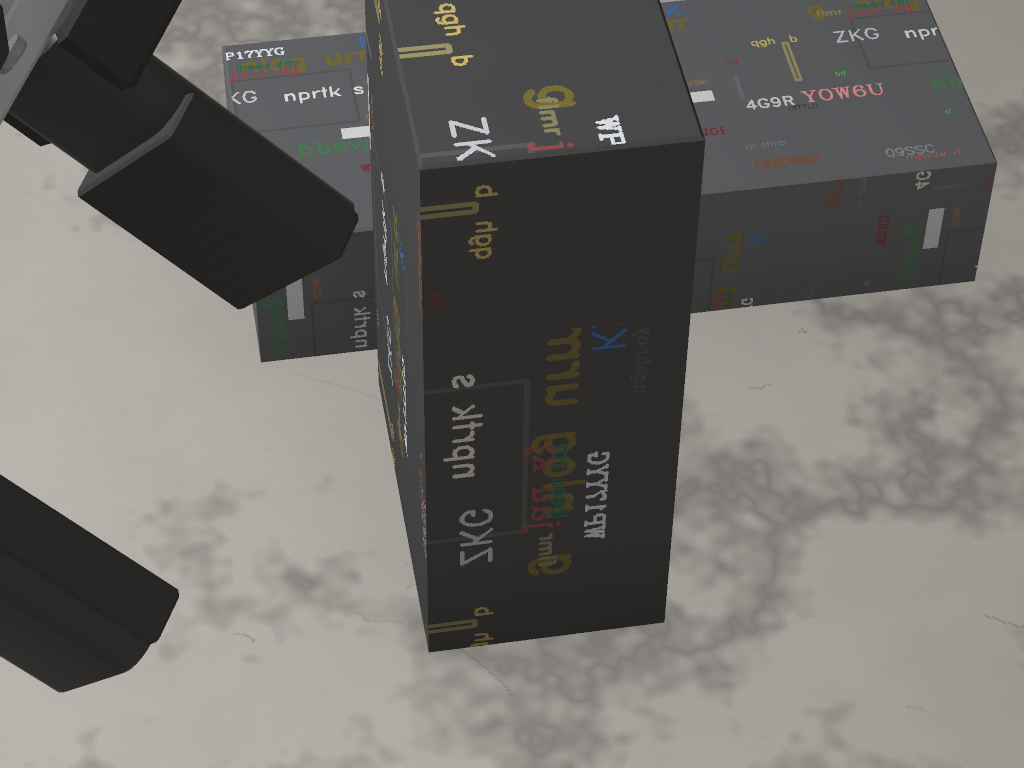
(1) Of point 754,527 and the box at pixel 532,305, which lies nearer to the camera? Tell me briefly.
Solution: The box at pixel 532,305, it seems.
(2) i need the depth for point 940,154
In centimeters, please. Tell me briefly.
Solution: The depth is 74.0cm.
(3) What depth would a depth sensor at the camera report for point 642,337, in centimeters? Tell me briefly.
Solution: Maybe 60.7cm.
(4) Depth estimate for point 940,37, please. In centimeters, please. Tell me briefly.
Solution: It's roughly 77.4cm from the lens.
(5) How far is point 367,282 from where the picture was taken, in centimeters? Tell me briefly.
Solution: Point 367,282 sits about 73.1cm away.
